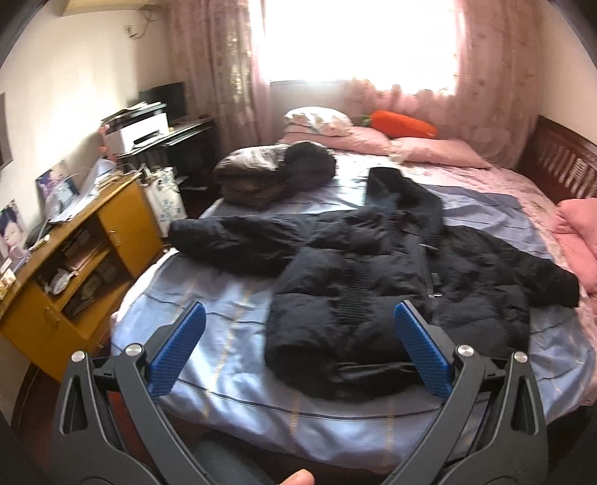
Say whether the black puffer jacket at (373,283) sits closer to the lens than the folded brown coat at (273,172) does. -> yep
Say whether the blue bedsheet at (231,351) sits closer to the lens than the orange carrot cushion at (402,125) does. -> yep
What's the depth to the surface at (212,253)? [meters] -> 0.504 m
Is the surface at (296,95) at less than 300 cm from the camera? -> yep
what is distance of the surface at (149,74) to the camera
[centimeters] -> 124.9 cm
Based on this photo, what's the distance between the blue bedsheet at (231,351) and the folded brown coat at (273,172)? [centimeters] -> 58.8 cm
